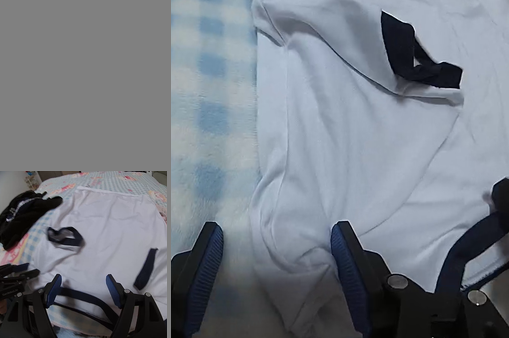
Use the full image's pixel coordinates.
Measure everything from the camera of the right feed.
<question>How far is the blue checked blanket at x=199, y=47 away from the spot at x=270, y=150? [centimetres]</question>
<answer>7.0</answer>
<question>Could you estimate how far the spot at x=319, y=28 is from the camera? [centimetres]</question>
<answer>14.1</answer>
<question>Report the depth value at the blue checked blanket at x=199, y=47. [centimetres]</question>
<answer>12.4</answer>
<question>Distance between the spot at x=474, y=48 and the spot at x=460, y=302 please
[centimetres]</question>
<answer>22.9</answer>
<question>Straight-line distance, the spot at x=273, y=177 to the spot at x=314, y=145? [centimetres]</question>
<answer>2.5</answer>
